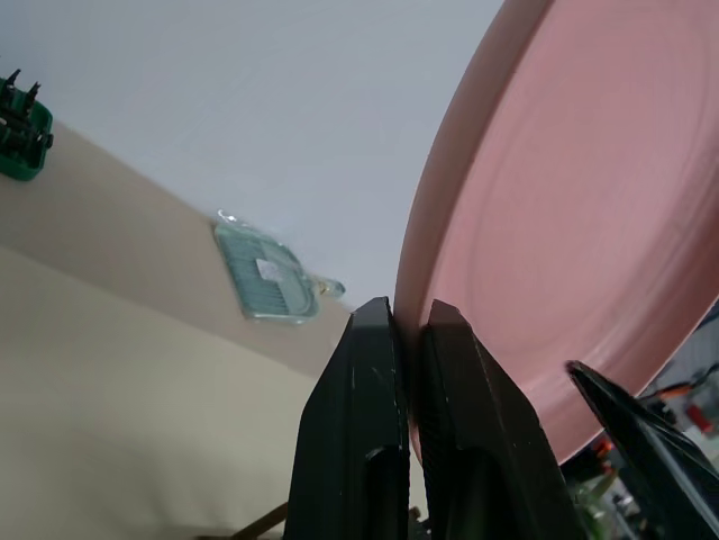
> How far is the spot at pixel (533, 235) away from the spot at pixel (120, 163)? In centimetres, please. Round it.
around 48 centimetres
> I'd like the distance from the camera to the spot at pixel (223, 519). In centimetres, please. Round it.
around 29 centimetres
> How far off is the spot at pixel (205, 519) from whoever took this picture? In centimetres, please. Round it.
around 28 centimetres
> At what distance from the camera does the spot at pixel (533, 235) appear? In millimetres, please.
around 127 millimetres
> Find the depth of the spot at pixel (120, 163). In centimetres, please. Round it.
around 48 centimetres
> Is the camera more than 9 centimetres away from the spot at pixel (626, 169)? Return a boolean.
true
